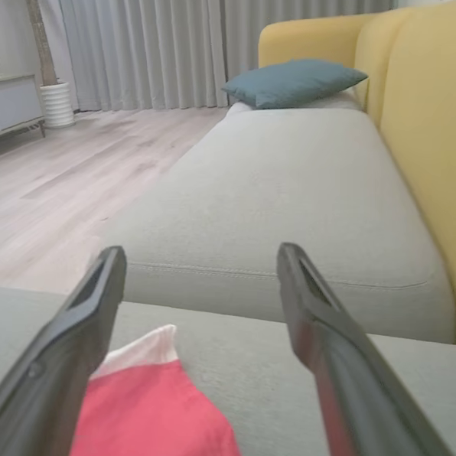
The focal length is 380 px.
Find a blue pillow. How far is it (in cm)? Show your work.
Position in the image: (278, 86)
Endpoints: (233, 97), (355, 69)
Size in the image = √((355 − 233)² + (97 − 69)²) = 125 px
Actual size ≈ 50.8 cm
Distance from the camera = focal length × actual size ÷ size in the image = 380 × 50.8 ÷ 125 = 154.4 cm
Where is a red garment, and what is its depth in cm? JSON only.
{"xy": [153, 427], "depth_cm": 26.0}
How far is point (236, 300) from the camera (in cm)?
53.9
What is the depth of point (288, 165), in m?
0.82
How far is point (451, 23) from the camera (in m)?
0.73
